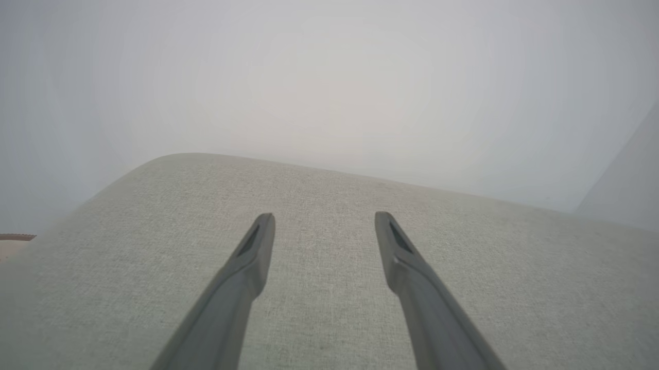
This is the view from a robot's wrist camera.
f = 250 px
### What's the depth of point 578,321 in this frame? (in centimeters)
22.4 centimeters

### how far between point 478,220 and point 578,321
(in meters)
0.150 meters

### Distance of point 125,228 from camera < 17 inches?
Yes

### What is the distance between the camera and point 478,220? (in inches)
13.7 inches

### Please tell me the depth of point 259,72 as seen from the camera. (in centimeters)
52.2 centimeters

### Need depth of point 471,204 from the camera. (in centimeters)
38.8 centimeters

